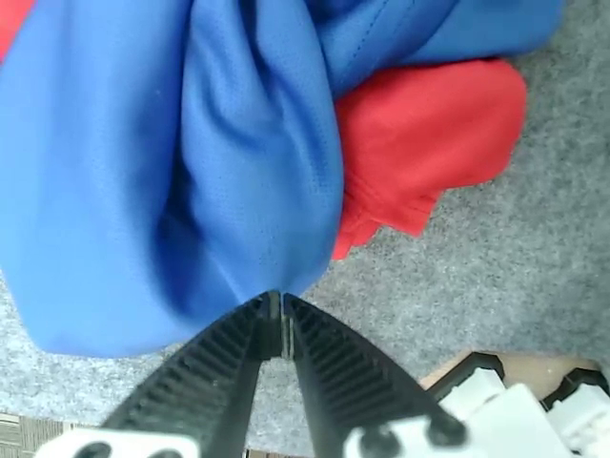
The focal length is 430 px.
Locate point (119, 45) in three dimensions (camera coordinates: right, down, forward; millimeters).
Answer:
(-43, -43, 102)

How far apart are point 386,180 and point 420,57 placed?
0.128 ft

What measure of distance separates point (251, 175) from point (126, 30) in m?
0.046

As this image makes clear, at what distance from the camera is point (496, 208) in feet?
0.618

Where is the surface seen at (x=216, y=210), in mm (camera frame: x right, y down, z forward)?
(-25, -6, 123)

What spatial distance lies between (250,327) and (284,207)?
1.44 inches

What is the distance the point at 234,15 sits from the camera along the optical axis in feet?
0.348

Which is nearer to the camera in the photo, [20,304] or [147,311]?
[147,311]

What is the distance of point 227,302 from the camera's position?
0.132m

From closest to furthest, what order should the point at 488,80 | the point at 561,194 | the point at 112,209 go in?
the point at 112,209
the point at 488,80
the point at 561,194

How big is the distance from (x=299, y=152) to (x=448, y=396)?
0.163 metres

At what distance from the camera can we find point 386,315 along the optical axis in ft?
0.681

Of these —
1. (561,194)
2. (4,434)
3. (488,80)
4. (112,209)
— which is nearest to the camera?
(112,209)

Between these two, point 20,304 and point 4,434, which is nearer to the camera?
point 20,304

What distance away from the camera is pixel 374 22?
123 millimetres

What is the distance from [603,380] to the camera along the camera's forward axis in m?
0.219

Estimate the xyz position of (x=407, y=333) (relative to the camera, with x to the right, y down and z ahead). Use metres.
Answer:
(0.051, 0.050, 0.210)

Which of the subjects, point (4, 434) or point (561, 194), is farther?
point (4, 434)

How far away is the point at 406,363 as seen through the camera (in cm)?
21.5

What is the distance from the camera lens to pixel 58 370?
22.5 centimetres

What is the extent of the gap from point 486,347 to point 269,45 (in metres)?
0.175

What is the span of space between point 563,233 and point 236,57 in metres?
0.163

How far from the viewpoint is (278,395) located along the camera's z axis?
230 mm
